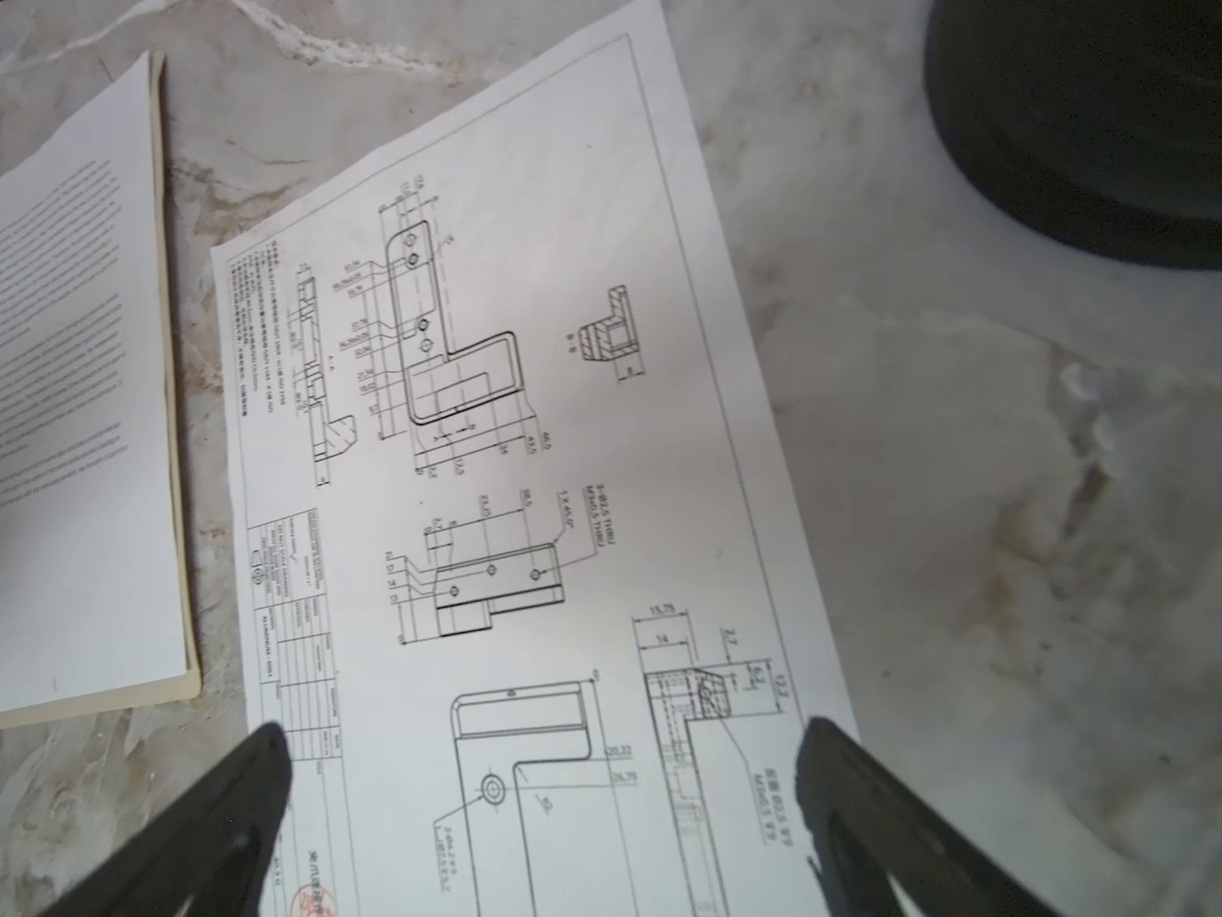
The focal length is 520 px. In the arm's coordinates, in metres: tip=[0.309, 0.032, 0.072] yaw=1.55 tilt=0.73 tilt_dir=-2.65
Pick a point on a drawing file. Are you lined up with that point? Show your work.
Drawing file: at (538, 651)
Spot straight below the gripper: (622, 672)
Gap right in the image ≈ -0.026 m
Gap up in the image ≈ 0.003 m
Image right, in the arm's axes = (cos(yaw), sin(yaw)) = (cos(1.55), sin(1.55)) = (0.021, 1.000)
Image up, in the arm's axes = (-sin(yaw), cos(yaw)) = (-1.000, 0.021)
Move = gap right × image right + gap up × image up = -0.026 × (0.021, 1.000) + 0.003 × (-1.000, 0.021) = (-0.004, -0.026) m
Target = tip + move = (0.309, 0.032) + (-0.004, -0.026) = (0.305, 0.006) m
Distance to move = √((-0.004)² + (-0.026)²) = 0.026 m
Lined up (within 0.02 m)? 0.026 ≥ 0.02, so no
